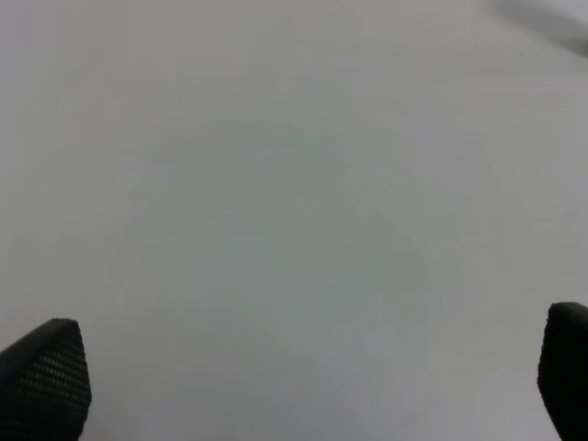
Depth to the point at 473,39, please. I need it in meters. Its depth is about 0.540 m.
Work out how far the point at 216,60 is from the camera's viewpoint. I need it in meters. About 0.514 m from the camera.
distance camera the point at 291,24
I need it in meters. The depth is 0.544 m.
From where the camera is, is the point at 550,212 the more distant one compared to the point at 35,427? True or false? true
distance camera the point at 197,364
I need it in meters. Somewhere near 0.363 m.
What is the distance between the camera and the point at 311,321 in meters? I'd say 0.381 m.
